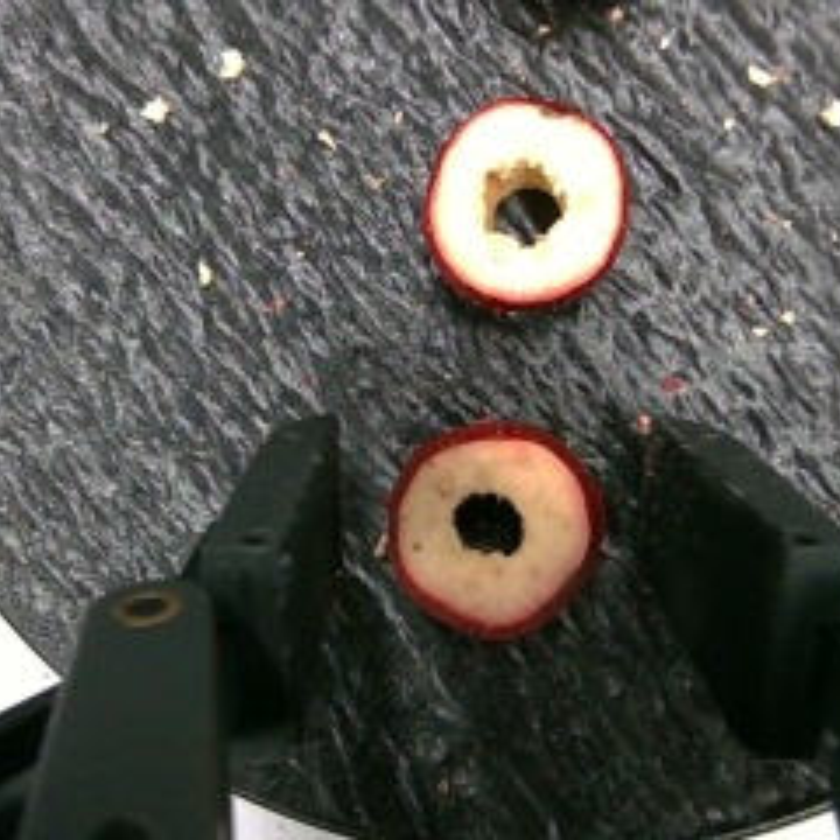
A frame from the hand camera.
**For the red-skinned fruit slice located at (495, 498), is its width over 60 millimetres? Return a boolean.**
False

